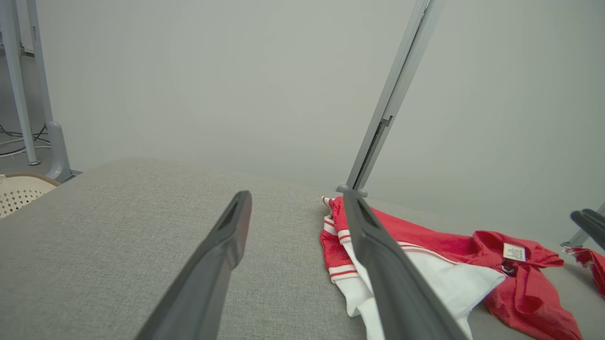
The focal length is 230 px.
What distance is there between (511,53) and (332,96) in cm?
52.9

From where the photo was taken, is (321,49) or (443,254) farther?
(321,49)

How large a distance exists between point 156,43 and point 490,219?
1.27 meters

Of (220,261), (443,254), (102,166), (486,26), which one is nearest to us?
(220,261)

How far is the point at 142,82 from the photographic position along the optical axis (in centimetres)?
64.0

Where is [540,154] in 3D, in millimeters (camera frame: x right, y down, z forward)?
(826, -95, 769)

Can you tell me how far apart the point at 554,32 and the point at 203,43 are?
38.81 inches

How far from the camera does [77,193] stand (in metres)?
0.29

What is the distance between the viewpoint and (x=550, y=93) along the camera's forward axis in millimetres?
681

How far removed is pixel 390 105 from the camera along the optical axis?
0.70 metres

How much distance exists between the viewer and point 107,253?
219 millimetres

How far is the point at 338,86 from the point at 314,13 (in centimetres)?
19.2

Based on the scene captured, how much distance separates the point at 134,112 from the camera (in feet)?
2.22

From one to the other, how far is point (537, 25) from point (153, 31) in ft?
3.44

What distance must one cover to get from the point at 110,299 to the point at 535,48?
1.06 m

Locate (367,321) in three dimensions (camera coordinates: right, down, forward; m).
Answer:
(0.057, 0.124, 0.201)

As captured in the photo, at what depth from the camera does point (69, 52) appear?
1.944 ft

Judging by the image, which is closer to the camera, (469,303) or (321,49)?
(469,303)

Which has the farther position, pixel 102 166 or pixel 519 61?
pixel 519 61

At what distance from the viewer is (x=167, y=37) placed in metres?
0.59

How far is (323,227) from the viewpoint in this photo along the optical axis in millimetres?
333

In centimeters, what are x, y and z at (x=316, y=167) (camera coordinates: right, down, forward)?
(4.6, -4.5, 78.0)

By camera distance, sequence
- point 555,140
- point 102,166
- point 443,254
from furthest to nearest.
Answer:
point 555,140 > point 102,166 > point 443,254
